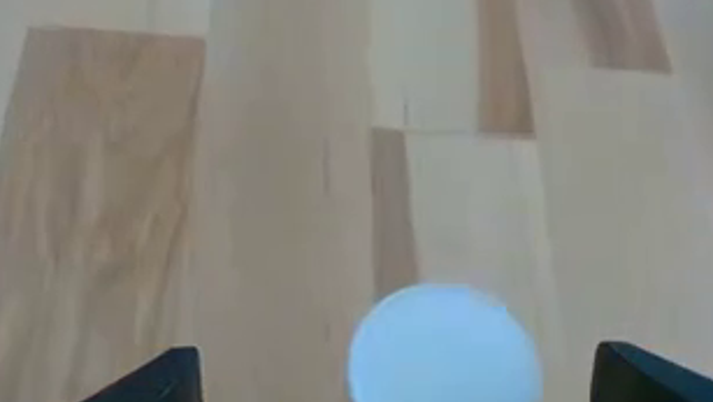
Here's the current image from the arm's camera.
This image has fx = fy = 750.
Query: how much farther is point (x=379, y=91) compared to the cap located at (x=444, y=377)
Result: About 10.4 centimetres.
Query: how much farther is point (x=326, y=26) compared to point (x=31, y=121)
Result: About 2.9 centimetres.
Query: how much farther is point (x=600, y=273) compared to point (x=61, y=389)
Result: About 3.2 centimetres.
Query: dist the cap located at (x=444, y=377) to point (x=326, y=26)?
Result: About 13.5 centimetres.
